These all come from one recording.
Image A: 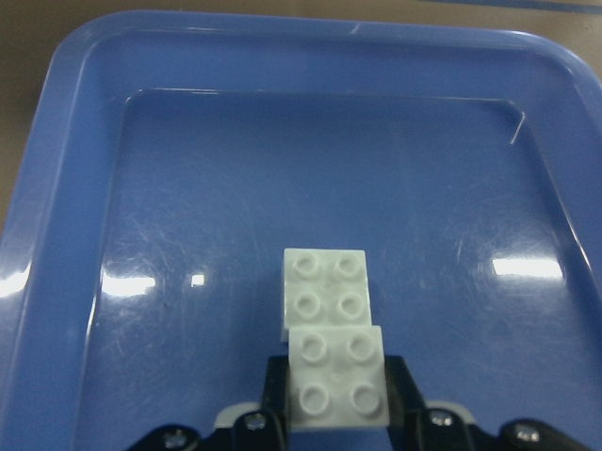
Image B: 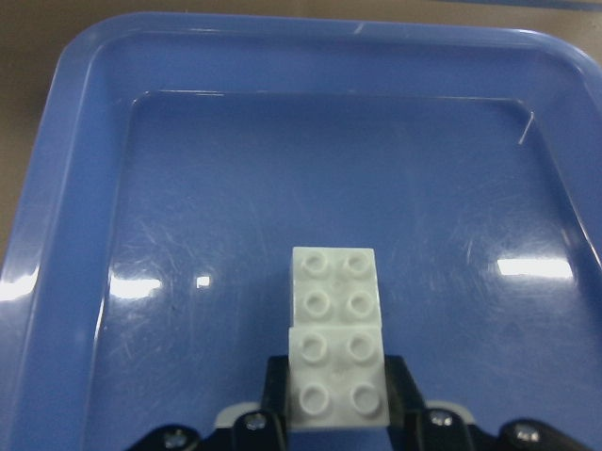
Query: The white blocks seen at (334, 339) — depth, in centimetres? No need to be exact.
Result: 15 centimetres
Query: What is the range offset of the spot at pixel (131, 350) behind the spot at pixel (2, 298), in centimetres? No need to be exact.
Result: 3 centimetres
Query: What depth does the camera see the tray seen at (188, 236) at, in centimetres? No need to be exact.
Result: 19 centimetres
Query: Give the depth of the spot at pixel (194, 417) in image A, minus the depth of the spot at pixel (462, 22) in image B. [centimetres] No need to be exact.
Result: -13 centimetres
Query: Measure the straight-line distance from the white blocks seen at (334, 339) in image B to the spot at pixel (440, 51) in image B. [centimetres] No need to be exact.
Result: 16 centimetres
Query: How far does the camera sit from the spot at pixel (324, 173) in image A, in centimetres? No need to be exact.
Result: 21 centimetres
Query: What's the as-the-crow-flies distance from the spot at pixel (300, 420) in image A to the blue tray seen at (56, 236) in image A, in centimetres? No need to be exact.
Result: 11 centimetres
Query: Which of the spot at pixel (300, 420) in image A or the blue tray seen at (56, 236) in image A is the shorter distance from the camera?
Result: the spot at pixel (300, 420) in image A
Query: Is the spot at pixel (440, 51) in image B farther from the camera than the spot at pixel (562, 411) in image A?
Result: yes
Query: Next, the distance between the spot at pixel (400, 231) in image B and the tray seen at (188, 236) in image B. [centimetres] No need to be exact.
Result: 9 centimetres
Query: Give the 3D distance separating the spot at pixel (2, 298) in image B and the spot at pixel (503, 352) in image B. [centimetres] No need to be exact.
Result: 18 centimetres
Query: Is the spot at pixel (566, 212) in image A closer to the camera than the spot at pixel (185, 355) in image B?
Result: no
